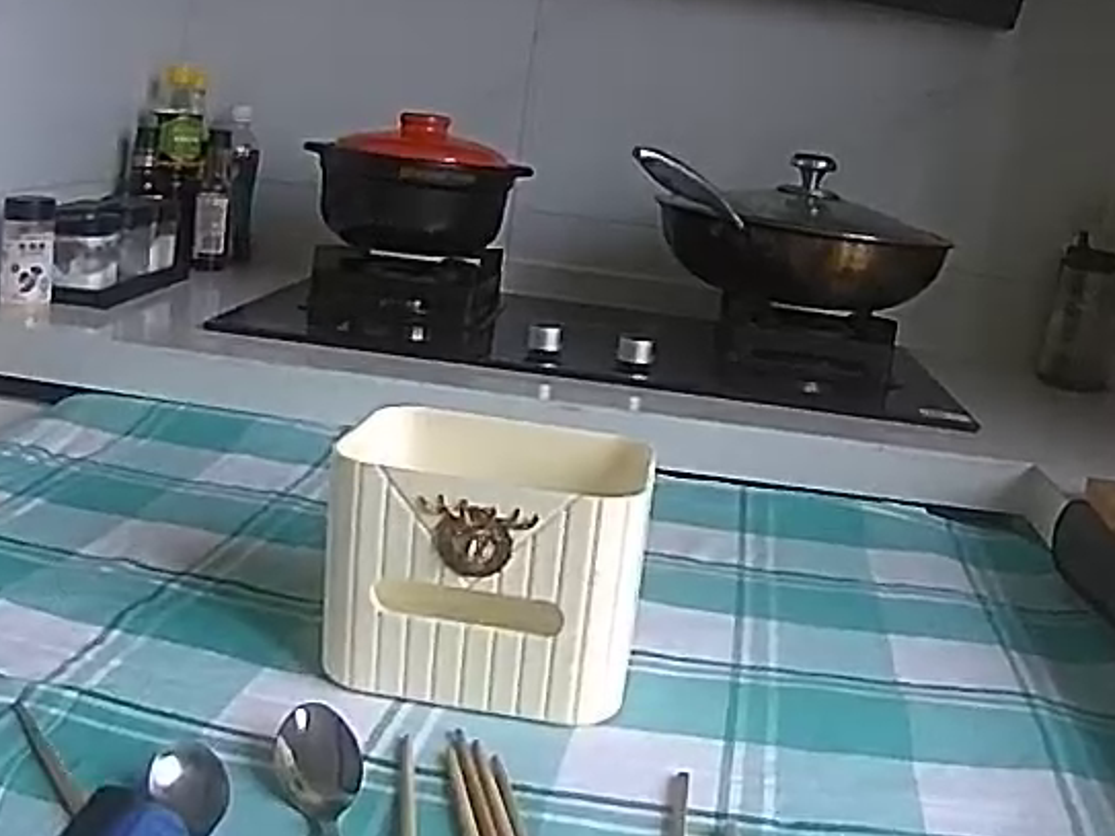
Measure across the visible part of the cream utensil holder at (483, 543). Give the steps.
True size ≈ 15.8 cm
Opposite edges: (326, 543), (638, 584)
Size in the image = √((638 - 326)² + (584 - 543)²) = 315 px
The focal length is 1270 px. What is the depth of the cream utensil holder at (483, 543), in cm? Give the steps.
Depth = focal length · true size / size in the image = 1270 · 15.8 / 315 = 63.7 cm
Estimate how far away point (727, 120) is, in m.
1.583
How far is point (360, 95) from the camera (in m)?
1.564
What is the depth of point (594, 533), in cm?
60.7
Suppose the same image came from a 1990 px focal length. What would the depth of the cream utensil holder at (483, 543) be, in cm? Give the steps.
Depth = focal length · true size / size in the image = 1990 · 15.8 / 315 = 99.8 cm
